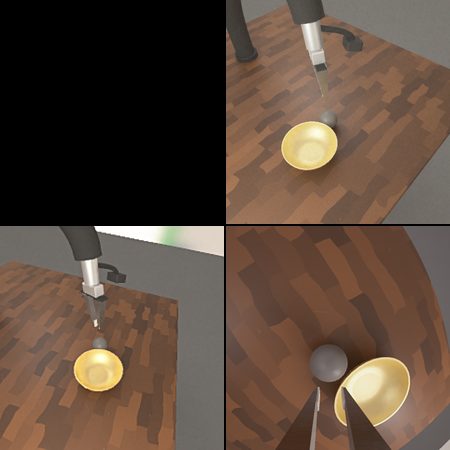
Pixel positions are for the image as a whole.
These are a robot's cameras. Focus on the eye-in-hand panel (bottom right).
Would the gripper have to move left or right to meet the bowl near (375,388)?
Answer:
I'd say right.
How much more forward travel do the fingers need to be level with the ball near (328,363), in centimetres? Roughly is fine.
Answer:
5 cm along the approach axis.
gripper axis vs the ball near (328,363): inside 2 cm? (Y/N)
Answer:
Y
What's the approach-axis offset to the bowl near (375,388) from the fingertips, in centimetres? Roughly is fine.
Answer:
The bowl near (375,388): 12 cm.
